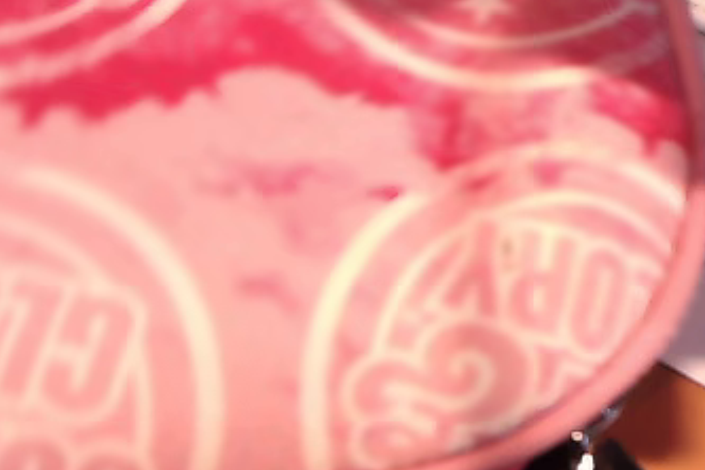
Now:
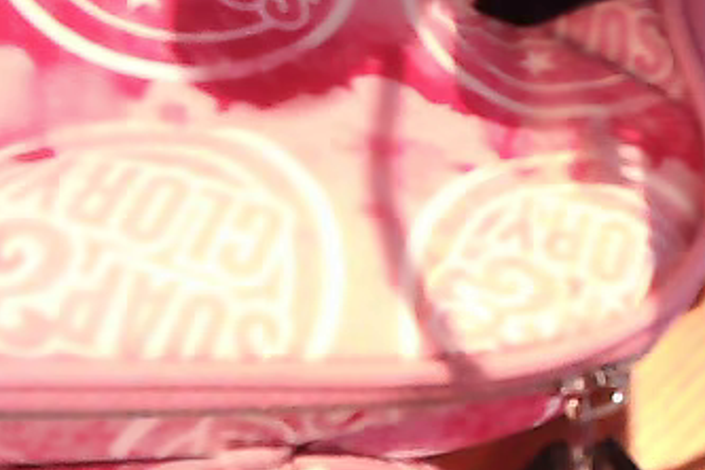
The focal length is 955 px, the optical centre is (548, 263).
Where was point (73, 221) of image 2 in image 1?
out of view
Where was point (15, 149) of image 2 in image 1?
out of view
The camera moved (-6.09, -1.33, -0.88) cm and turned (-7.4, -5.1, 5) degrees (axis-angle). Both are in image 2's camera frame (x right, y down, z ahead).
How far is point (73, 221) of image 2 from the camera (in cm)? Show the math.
Same point in image 1: out of view, so can't triangulate
Depth ~ 14.4 cm
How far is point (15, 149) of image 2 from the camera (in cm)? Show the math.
Same point in image 1: out of view, so can't triangulate
Depth ~ 14.8 cm
